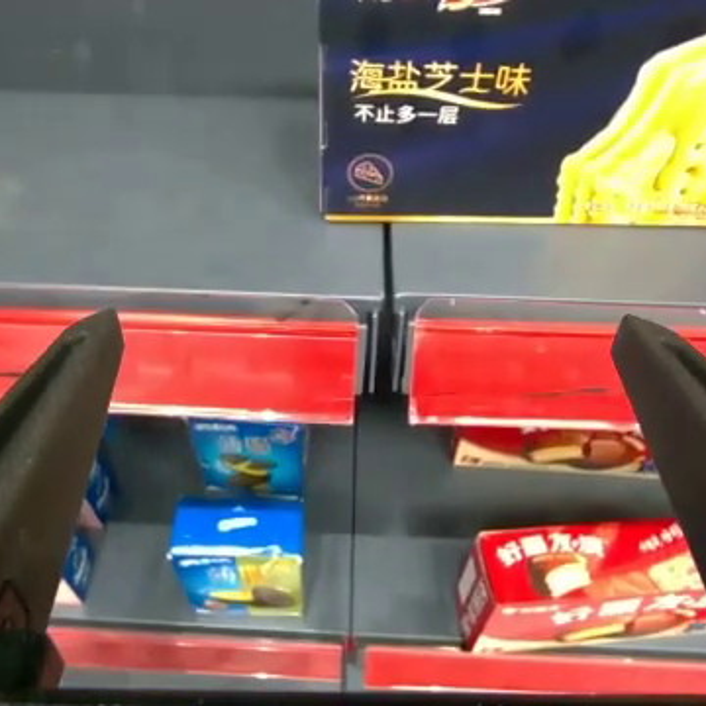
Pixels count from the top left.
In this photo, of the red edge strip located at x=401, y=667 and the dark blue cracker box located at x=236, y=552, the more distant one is the red edge strip.
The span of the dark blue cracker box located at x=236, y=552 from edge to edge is 0.10 m.
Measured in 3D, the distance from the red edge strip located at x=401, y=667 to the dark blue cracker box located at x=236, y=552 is 0.19 m.
